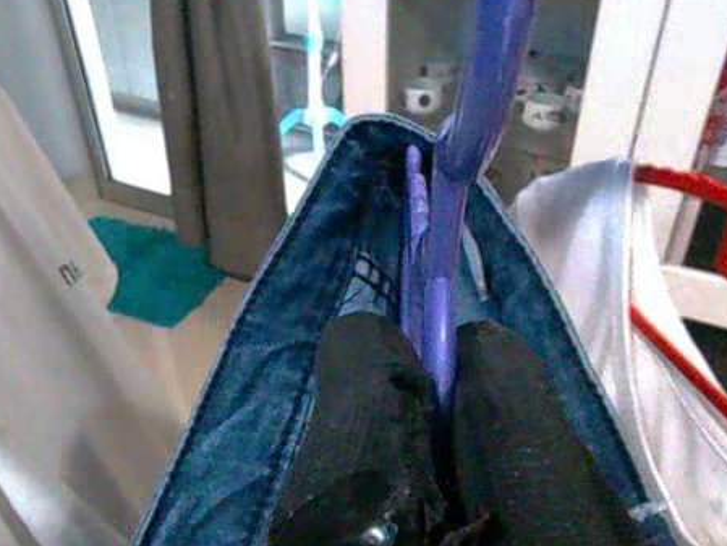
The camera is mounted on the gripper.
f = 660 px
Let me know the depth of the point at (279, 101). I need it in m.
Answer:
1.364 m
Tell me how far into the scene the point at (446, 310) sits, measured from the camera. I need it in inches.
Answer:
3.5 in
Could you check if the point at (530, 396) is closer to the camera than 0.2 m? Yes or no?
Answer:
yes
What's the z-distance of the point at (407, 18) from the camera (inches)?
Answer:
31.3 in
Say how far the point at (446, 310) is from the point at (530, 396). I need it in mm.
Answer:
19 mm
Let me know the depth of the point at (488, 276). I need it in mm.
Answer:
180 mm
